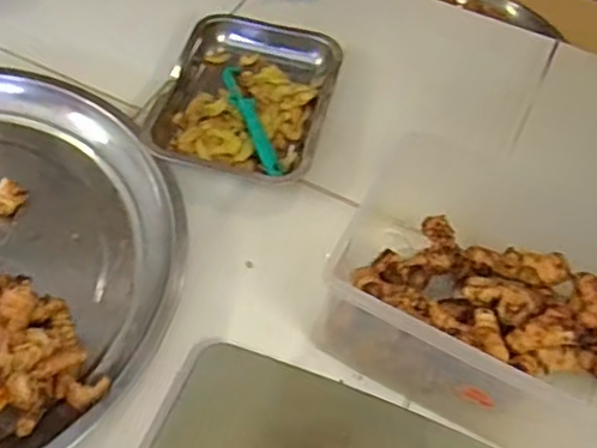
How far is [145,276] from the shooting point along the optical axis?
2.088 ft

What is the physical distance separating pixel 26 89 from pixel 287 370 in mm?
378

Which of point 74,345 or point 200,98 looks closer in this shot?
point 74,345

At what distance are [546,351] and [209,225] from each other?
0.330 meters

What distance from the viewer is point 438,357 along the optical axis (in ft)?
1.768

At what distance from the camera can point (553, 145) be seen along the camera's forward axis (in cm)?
80.9

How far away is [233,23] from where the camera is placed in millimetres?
862

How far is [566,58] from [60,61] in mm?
693

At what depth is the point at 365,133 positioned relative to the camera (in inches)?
31.30

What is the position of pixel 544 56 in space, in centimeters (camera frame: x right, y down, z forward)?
(33.0, -22.5, 92.8)

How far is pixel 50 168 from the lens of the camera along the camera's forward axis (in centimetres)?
72.5

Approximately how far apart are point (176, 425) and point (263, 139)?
1.105ft

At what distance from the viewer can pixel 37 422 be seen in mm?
536

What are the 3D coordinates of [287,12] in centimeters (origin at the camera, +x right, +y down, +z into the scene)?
(-1.6, -29.3, 92.4)

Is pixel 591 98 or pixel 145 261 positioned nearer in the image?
pixel 145 261

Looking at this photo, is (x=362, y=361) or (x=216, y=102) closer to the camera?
(x=362, y=361)

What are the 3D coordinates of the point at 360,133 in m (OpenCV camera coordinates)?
(0.072, -0.106, 0.792)

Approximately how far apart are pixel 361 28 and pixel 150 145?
14.67 inches

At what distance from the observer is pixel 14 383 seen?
50.3cm

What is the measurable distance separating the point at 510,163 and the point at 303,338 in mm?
338

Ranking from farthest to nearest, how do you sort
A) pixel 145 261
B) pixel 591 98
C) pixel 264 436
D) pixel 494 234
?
1. pixel 591 98
2. pixel 494 234
3. pixel 145 261
4. pixel 264 436

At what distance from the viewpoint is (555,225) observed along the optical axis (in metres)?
0.743

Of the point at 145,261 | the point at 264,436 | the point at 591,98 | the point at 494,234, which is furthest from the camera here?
the point at 591,98
